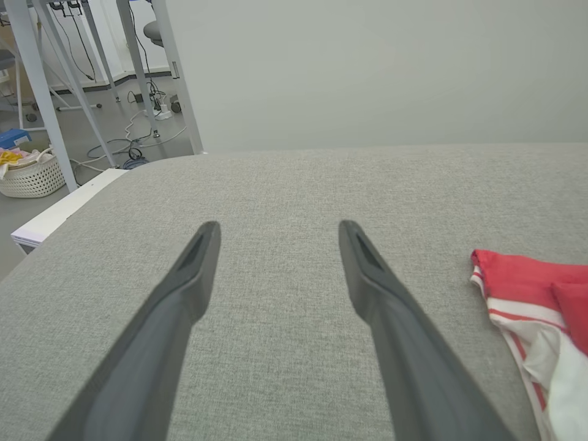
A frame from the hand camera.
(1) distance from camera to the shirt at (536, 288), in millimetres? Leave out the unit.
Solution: 197
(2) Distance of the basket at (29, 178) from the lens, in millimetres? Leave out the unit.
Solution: 1058
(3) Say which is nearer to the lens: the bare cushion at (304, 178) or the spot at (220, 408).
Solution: spot at (220, 408)
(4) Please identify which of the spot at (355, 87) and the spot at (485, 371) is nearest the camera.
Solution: spot at (485, 371)
